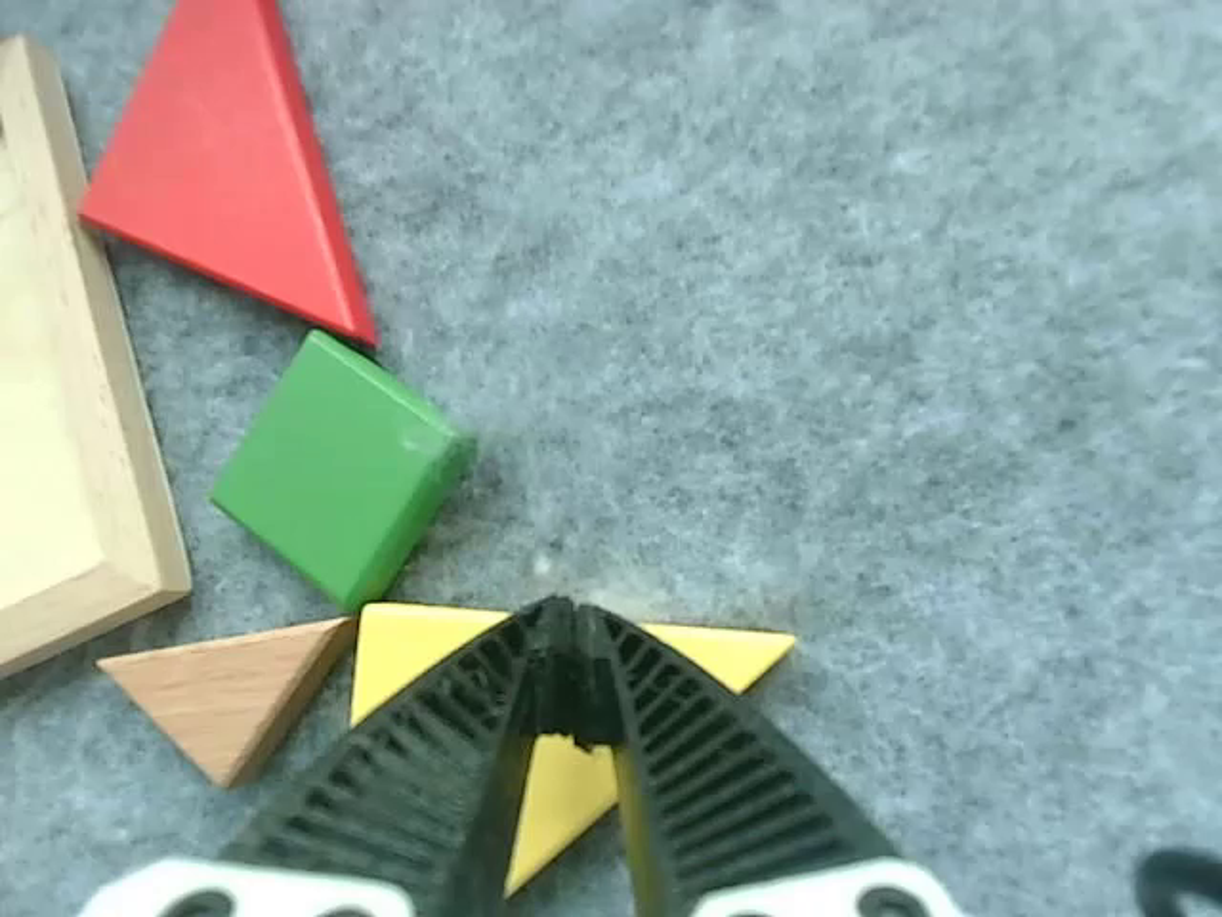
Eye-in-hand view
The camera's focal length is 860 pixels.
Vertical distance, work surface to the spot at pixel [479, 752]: 0.045 m
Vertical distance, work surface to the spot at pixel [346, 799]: 0.056 m
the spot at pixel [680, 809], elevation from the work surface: 0.046 m
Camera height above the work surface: 0.135 m
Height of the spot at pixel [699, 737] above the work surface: 0.035 m
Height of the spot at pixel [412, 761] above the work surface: 0.049 m
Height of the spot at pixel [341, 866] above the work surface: 0.062 m
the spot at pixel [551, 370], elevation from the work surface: 0.000 m
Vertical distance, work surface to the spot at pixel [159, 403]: 0.000 m
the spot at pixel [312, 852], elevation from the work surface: 0.062 m
